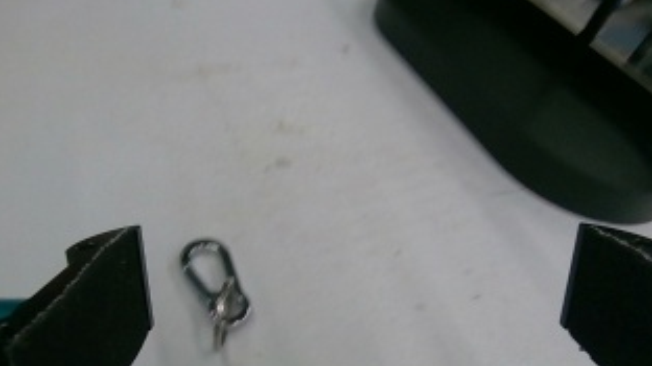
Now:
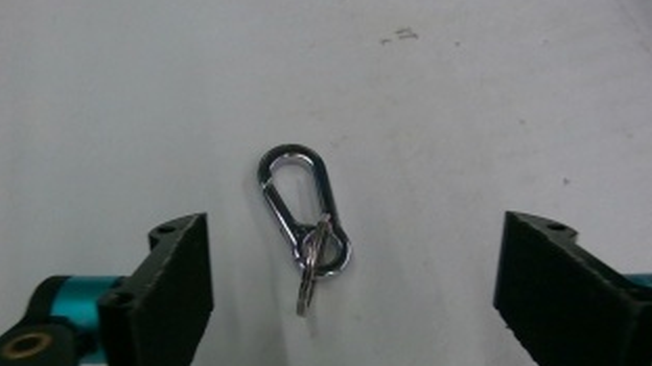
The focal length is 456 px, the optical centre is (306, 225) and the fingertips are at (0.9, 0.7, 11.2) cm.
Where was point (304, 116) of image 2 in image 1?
[211, 220]
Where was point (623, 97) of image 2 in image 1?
[429, 197]
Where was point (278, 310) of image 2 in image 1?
[198, 358]
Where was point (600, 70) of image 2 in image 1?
[413, 181]
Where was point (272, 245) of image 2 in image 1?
[192, 311]
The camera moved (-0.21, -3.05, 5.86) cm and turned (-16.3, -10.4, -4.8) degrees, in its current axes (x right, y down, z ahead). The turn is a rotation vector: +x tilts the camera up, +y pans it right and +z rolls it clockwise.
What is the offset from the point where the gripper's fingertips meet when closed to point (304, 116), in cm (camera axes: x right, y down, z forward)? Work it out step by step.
In image 1: (211, 220)
Lens distortion: small
Corrected for the turn = (211, 220) rotated by (16.3, 10.4, 4.8) degrees = (299, 83)
Disparity in y = 83 - 116 = -33 px
Pixels from centre = 83 - 225 = -142 px
Depth = (focal length · move down - pixels from centre · move ahead) / disparity = (456 · (-3.05) - (-142) · 5.86) / (-33) = (-1390.8 - (-832.12)) / (-33) = -558.68 / (-33) = 16.9 cm
Right of the camera = (x - centre x) · depth / focal length = (304 - 306) · 16.9 / 456 = -0.1 cm
Down from the camera = (y - centre y) · depth / focal length = (116 - 225) · 16.9 / 456 = -4.0 cm
Offset = (right, down, depth) - fingertips = (-0.1, -4.0, 16.9) - (0.9, 0.7, 11.2) = (-1.0, -4.7, 5.7) cm
Is that point where the fingertips would close? no
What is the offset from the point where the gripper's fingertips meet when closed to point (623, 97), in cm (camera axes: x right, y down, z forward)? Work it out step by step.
In image 1: (429, 197)
Lens distortion: small
Corrected for the turn = (429, 197) rotated by (16.3, 10.4, 4.8) degrees = (543, 69)
Disparity in x = 543 - 623 = -80 px
Pixels from centre = 543 - 306 = 237 px
Depth = (focal length · move right - pixels from centre · move ahead) / disparity = (456 · (-0.21) - 237 · 5.86) / (-80) = (-95.76 - 1388.82) / (-80) = -1484.58 / (-80) = 18.6 cm
Right of the camera ≈ 13.1 cm
Down from the camera ≈ -5.3 cm
Offset = (right, down, depth) - fingertips = (13.1, -5.3, 18.6) - (0.9, 0.7, 11.2) = (12.2, -6.0, 7.4) cm
Is that point where the fingertips would close? no
